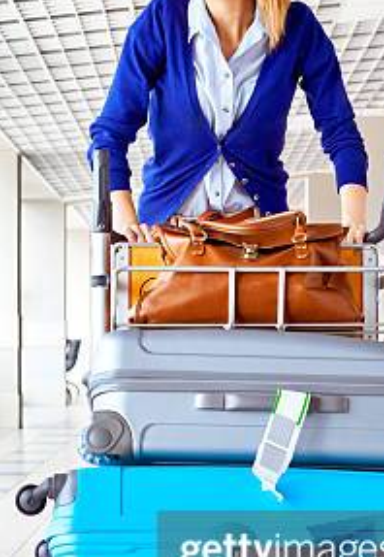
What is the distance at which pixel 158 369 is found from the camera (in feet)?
7.72

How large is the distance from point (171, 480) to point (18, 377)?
40.9 ft

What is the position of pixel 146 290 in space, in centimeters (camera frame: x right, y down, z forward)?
(-8, 2, 253)

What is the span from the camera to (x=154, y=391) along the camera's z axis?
7.71ft

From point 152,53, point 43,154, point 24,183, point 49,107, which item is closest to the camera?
point 152,53

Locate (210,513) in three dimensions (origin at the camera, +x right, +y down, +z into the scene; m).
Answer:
(0.03, 0.35, 2.25)

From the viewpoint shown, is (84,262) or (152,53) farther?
(84,262)

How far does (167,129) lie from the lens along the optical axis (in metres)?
2.71

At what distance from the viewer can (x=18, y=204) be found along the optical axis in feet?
48.9

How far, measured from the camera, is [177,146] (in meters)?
2.70

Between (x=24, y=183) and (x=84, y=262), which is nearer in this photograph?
(x=24, y=183)

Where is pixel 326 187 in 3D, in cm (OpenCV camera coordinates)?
(149, -100, 1673)

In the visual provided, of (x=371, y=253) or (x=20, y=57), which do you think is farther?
(x=20, y=57)

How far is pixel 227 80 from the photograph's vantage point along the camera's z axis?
8.85ft

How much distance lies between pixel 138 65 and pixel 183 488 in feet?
2.72

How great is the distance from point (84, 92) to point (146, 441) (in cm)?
920

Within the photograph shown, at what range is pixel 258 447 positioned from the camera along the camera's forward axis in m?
2.33

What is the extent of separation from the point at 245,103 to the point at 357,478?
2.46ft

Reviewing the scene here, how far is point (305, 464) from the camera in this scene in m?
2.37

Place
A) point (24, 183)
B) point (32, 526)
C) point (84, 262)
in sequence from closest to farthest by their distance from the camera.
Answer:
point (32, 526), point (24, 183), point (84, 262)

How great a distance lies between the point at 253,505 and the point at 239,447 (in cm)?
12

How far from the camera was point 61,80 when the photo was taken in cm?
1089

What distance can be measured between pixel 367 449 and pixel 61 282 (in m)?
18.3
